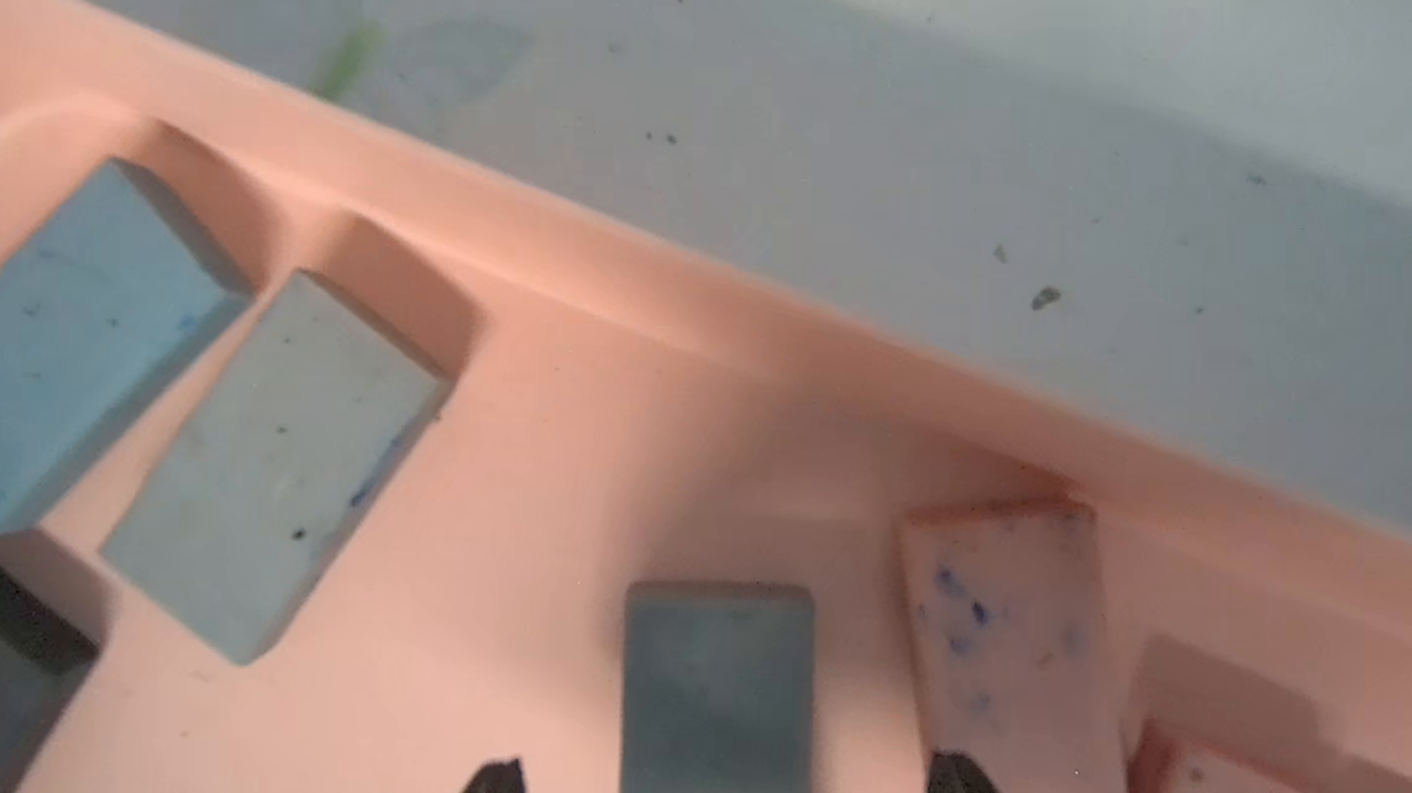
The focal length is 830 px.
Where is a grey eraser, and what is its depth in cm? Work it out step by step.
Position in the image: (714, 710)
Endpoints: (621, 779), (812, 785)
Apparent size = √((812 − 621)² + (785 − 779)²) = 191 px
Real size ≈ 2.5 cm
Distance from the camera = focal length × real size ÷ apparent size = 830 × 2.5 ÷ 191 = 10.9 cm
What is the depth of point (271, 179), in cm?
12.6
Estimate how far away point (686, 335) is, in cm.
12.2
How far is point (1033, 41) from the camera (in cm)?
12.5
